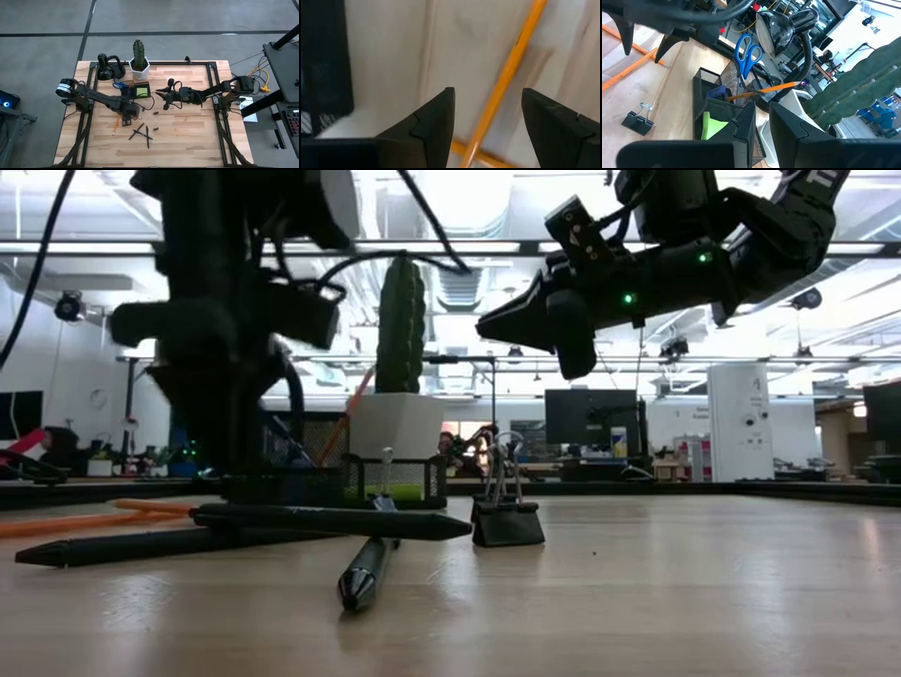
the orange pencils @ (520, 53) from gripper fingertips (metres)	0.044
